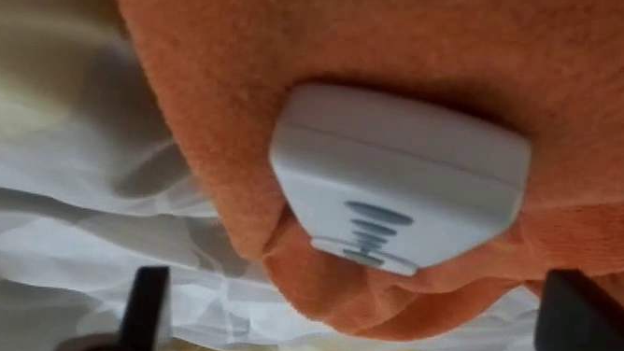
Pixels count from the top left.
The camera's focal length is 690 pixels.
The white remote control @ column 400, row 176 nearer to the lens than the point at column 269, row 7? Yes or no?
Answer:
no
Can you tell how far the point at column 523, row 3 is from the camera? A rough figure will do.
Answer:
13 centimeters
depth from camera for the point at column 213, row 219
A rough figure will do.
Answer:
38 centimeters
Is distance camera to the point at column 375, row 165 smaller than 30 centimeters? Yes or no?
Answer:
yes
Is the point at column 245, row 307 farther from the camera than the point at column 238, row 126, or is it the other way around?
Answer:
the point at column 245, row 307
